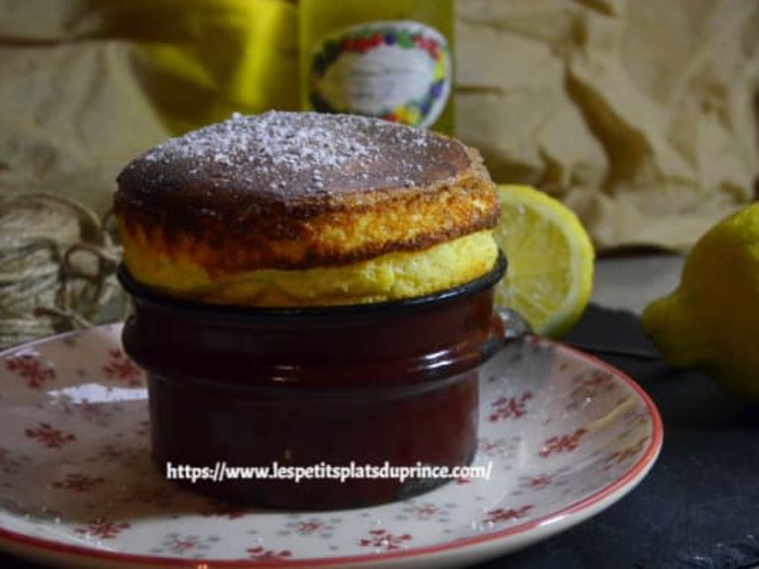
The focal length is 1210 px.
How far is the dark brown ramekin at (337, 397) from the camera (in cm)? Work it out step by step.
Endpoints: (122, 348), (503, 334)
Physical size ≈ 8.9 cm
Size in the image = √((503 − 122)² + (348 − 334)²) = 381 px
Distance = focal length × physical size ÷ size in the image = 1210 × 8.9 ÷ 381 = 28.3 cm
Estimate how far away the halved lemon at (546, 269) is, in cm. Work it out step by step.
Endpoints: (543, 192), (541, 335)
Physical size ≈ 5.0 cm
Size in the image = √((543 − 541)² + (335 − 192)²) = 143 px
Distance = focal length × physical size ÷ size in the image = 1210 × 5.0 ÷ 143 = 42.3 cm
